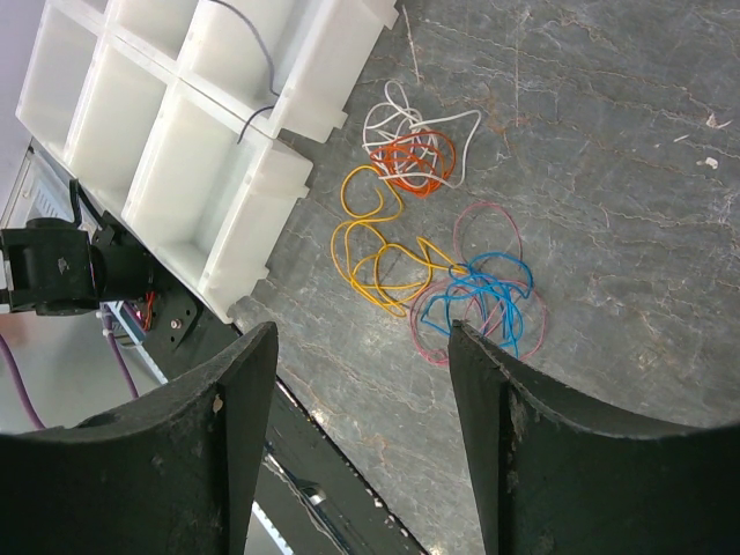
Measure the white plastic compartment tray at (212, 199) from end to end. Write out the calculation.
Physical size ~ 13.7 cm
Edges: (141, 163), (273, 244)
Size in the image = sqrt((273 - 141)**2 + (244 - 163)**2) = 155 px
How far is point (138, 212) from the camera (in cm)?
41.7
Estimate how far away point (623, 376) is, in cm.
30.2
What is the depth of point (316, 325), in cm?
41.9
